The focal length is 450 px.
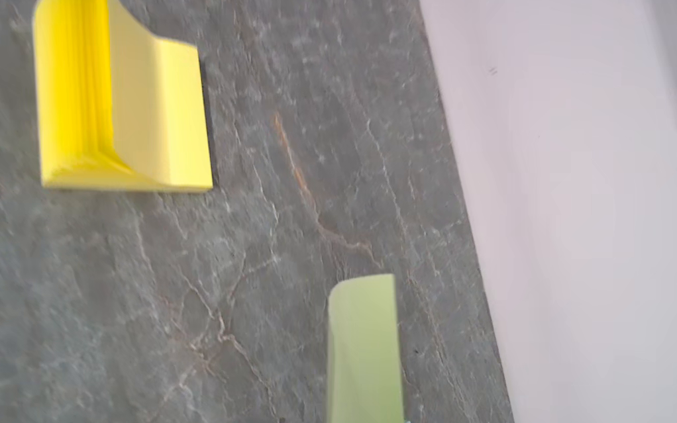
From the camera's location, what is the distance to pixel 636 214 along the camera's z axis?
1.134 ft

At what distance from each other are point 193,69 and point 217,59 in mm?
29

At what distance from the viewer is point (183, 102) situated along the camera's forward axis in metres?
0.240

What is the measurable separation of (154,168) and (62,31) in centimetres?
6.4

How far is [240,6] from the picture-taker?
0.298 meters

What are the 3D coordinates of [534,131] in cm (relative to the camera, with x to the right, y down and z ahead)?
(16.8, -6.3, 39.7)

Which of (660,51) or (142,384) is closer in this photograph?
(142,384)

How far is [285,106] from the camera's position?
0.300 m

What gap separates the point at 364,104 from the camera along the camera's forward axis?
35.4 centimetres

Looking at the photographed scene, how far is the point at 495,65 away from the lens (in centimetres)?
42.3

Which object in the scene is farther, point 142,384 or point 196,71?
point 196,71

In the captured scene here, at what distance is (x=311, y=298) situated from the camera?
273mm

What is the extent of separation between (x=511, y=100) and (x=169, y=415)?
364 mm

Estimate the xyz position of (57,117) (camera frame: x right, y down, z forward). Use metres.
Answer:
(-0.117, -0.036, 0.182)

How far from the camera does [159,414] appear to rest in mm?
200

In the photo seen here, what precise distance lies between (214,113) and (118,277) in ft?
0.348

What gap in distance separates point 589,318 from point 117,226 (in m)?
0.350

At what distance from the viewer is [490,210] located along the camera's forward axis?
16.53 inches

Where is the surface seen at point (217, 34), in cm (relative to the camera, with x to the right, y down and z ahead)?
(-7.5, -10.1, 27.9)

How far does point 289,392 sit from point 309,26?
0.239 m

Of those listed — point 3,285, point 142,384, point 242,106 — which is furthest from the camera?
point 242,106

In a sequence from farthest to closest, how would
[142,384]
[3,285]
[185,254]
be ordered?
[185,254] > [142,384] > [3,285]

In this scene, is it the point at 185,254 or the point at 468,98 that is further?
the point at 468,98
